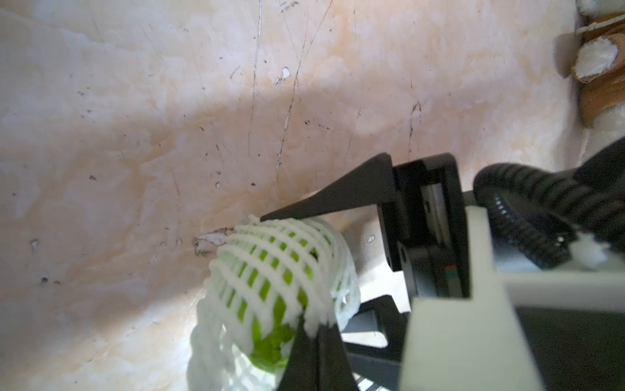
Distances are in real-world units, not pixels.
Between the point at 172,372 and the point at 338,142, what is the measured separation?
18.5cm

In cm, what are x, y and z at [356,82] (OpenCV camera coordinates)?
(3.4, -8.6, 18.2)

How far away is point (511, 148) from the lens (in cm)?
27.1

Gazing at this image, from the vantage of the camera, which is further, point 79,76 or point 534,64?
point 534,64

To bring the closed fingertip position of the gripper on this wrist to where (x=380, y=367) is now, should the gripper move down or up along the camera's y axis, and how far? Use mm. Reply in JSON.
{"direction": "down", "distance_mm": 35}

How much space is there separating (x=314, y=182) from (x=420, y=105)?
0.130m

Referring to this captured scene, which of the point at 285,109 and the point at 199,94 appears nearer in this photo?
the point at 199,94

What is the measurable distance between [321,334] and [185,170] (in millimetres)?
119

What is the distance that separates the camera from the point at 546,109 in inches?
11.76

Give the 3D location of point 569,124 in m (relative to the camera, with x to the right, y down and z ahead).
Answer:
(0.375, -0.096, 0.324)

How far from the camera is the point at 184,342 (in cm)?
14.0

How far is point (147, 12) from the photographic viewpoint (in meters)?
0.127

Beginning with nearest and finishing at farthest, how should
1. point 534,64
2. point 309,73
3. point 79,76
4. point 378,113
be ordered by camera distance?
point 79,76
point 309,73
point 378,113
point 534,64

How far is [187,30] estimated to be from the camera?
0.135 m

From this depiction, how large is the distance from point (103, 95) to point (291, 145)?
0.109 m

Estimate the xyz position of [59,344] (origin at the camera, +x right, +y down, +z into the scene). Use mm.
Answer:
(-137, 76, 117)

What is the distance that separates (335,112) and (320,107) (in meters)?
0.014

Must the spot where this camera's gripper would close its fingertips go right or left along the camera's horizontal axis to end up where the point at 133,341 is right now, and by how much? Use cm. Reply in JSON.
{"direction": "left", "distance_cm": 10.9}

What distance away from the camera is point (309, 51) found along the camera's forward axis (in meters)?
0.165

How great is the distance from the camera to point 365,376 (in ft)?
0.390

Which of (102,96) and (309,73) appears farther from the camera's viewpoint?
(309,73)

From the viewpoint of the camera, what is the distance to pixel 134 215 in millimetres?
128

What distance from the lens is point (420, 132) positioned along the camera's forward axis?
0.694 ft

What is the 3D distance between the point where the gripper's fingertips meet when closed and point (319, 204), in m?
0.050

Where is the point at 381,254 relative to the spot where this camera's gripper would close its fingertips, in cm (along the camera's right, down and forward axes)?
(6.0, 0.2, 10.5)

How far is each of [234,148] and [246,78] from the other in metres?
0.045

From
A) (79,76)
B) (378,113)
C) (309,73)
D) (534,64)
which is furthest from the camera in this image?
(534,64)
